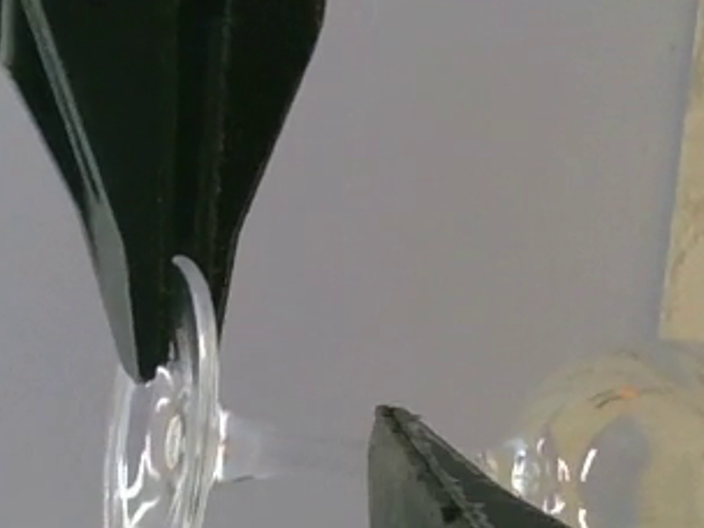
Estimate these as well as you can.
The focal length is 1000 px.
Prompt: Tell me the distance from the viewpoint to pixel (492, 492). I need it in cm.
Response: 10.9

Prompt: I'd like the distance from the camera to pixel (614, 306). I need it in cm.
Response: 75.7

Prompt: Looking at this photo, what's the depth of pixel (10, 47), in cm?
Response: 21.2

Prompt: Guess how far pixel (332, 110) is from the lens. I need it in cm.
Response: 73.1

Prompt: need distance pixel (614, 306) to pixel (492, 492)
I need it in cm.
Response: 67.1

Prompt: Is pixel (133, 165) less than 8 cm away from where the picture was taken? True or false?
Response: False

